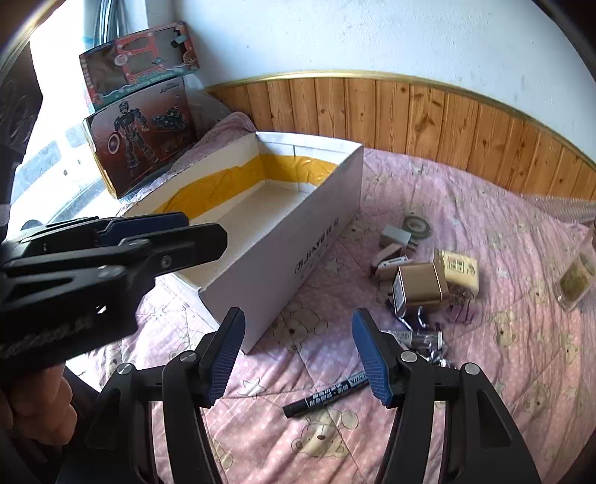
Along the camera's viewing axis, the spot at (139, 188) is 0.61 meters out.
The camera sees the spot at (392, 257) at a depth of 0.29 meters.
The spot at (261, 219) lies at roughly 0.40 meters from the camera.
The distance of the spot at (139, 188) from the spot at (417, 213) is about 0.80 meters.
